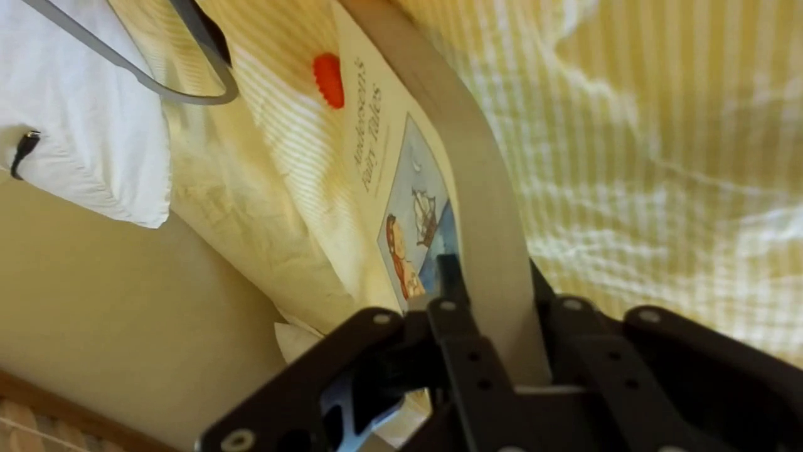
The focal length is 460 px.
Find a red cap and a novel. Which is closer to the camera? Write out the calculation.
Red cap: at (327, 61), depth ≈ 25.0 cm
Novel: at (425, 165), depth ≈ 16.5 cm
Comparison: 16.5 < 25.0
Closer to the camera: novel
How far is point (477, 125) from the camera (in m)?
0.154
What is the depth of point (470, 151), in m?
0.150
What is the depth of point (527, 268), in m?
0.139
